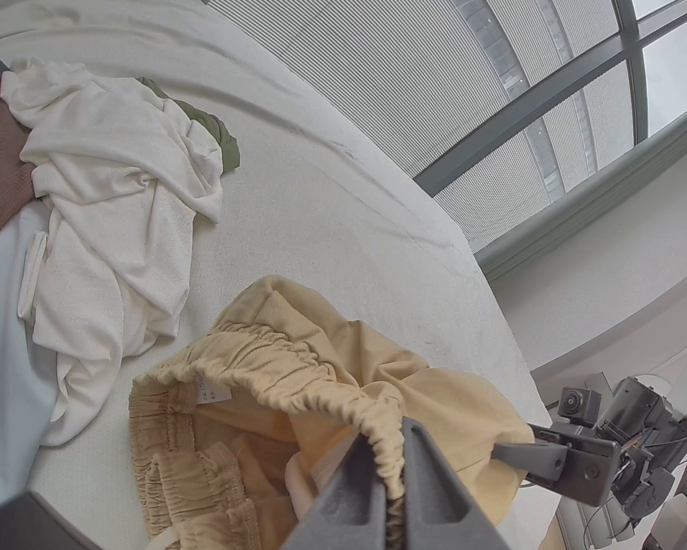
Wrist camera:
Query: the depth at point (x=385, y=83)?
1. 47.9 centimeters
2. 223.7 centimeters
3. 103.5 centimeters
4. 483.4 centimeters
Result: 3
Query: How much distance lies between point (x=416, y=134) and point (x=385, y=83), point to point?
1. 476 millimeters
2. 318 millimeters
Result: 2
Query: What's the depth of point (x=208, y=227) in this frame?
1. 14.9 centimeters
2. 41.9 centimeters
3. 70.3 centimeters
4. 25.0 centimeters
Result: 4
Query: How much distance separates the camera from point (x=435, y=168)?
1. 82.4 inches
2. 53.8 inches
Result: 2
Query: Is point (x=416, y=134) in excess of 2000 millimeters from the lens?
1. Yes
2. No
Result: 2
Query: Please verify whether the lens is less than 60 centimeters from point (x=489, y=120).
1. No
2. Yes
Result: 1
